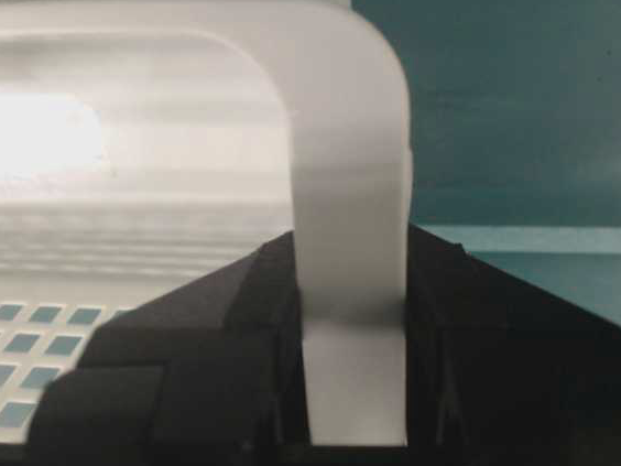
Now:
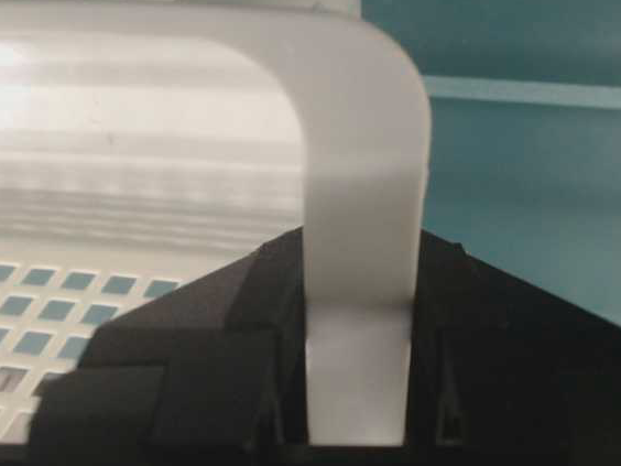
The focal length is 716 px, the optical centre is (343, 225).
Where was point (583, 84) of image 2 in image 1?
[585, 227]
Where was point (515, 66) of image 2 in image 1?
[492, 209]
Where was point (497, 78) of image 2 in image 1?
[468, 225]
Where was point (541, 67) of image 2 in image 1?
[526, 209]
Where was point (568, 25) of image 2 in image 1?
[559, 155]
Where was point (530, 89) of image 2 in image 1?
[514, 237]
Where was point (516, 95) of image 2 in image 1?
[497, 244]
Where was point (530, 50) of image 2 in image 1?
[509, 188]
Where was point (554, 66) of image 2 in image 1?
[544, 207]
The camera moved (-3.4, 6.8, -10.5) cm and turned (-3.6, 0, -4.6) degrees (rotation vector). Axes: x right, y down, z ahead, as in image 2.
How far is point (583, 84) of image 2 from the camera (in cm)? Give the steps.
In image 1: (585, 227)
Lens distortion: small
Corrected for the turn = (585, 227) rotated by (3.6, 0, 4.6) degrees = (586, 201)
Disparity in y = 201 − 84 = 117 px
Pixels from centre = 201 − 225 = -24 px
Depth = (focal length × move down − pixels from centre × move ahead) ÷ disparity = (716 × 6.8 − (-24) × (-10.5)) ÷ 117 = (4868.8 − 252) ÷ 117 = 4616.8 ÷ 117 = 39.5 cm
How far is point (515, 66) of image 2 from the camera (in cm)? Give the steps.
In image 1: (492, 209)
Lens distortion: small
Corrected for the turn = (492, 209) rotated by (3.6, 0, 4.6) degrees = (495, 176)
Disparity in y = 176 − 66 = 110 px
Pixels from centre = 176 − 225 = -49 px
Depth = (focal length × move down − pixels from centre × move ahead) ÷ disparity = (716 × 6.8 − (-49) × (-10.5)) ÷ 110 = (4868.8 − 514.5) ÷ 110 = 4354.3 ÷ 110 = 39.6 cm
